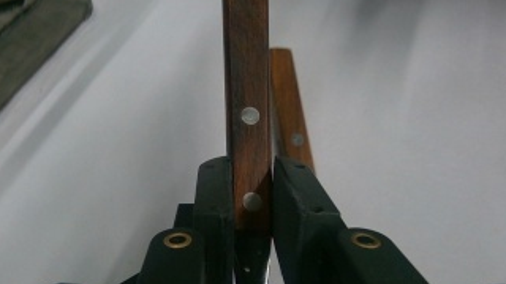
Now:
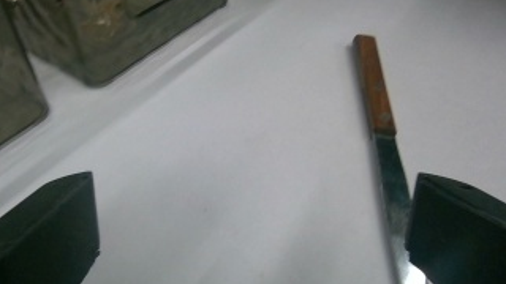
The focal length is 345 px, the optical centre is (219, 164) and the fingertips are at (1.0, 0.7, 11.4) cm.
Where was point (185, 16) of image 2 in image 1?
[27, 55]
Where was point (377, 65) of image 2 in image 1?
[295, 100]
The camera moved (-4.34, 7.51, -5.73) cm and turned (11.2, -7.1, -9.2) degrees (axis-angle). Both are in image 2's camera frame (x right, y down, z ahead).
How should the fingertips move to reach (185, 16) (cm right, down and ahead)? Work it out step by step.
Same point in image 1: (27, 55)
Lens distortion: small
Without the rotation = (27, 55) rotated by (-11.2, 7.1, 9.2) degrees = (99, 107)
Shift in y = 107 - 16 = 91 px
Pixels from centre = 107 - 164 = -57 px
Depth = (focal length · move down - pixels from centre · move ahead) / shift = (345 · 7.51 - (-57) · (-5.73)) / 91 = (2590.95 - 326.61) / 91 = 2264.34 / 91 = 24.9 cm
Right of the camera = (x - centre x) · depth / focal length = (185 - 219) · 24.9 / 345 = -2.5 cm
Down from the camera = (y - centre y) · depth / focal length = (16 - 164) · 24.9 / 345 = -10.7 cm
Offset = (right, down, depth) - fingertips = (-2.5, -10.7, 24.9) - (1.0, 0.7, 11.4) = (-3.5, -11.4, 13.5) cm
If I closed now, would that point be between the fingertips? no
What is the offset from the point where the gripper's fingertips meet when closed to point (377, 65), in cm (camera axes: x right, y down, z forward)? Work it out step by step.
Same point in image 1: (295, 100)
Lens distortion: small
Without the rotation = (295, 100) rotated by (-11.2, 7.1, 9.2) degrees = (344, 184)
Shift in y = 184 - 65 = 119 px
Pixels from centre = 184 - 164 = 20 px
Depth = (focal length · move down - pixels from centre · move ahead) / shift = (345 · 7.51 - 20 · (-5.73)) / 119 = (2590.95 - (-114.6)) / 119 = 2705.55 / 119 = 22.7 cm
Right of the camera = (x - centre x) · depth / focal length = (377 - 219) · 22.7 / 345 = 10.4 cm
Down from the camera = (y - centre y) · depth / focal length = (65 - 164) · 22.7 / 345 = -6.5 cm
Offset = (right, down, depth) - fingertips = (10.4, -6.5, 22.7) - (1.0, 0.7, 11.4) = (9.4, -7.2, 11.3) cm
If I closed now, would that point be between the fingertips? no
